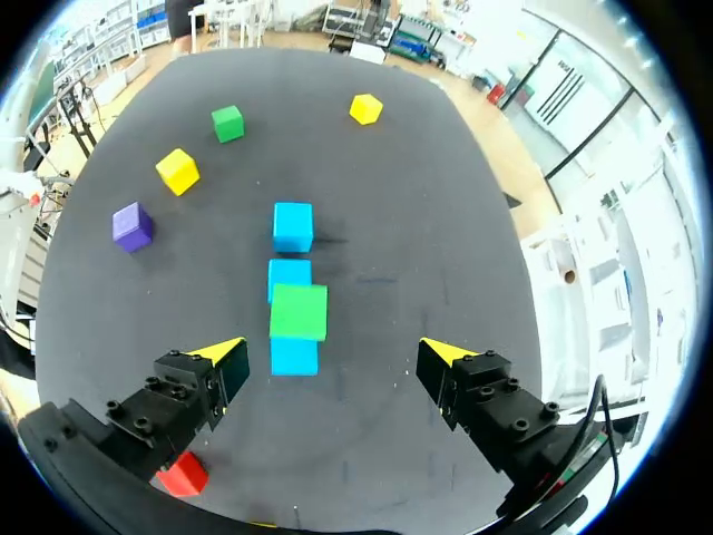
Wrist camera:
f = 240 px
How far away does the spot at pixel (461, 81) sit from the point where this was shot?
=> ~279.2 centimeters.
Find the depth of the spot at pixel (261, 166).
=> ~22.4 centimeters.
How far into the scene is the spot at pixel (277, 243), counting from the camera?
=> ~18.1 centimeters.
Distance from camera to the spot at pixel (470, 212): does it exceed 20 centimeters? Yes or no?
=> Yes.
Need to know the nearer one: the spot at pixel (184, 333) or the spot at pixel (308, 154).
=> The spot at pixel (184, 333).
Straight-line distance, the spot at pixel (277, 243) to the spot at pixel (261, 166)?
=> ~10.1 centimeters.
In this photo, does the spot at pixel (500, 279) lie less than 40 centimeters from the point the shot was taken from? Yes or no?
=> Yes.
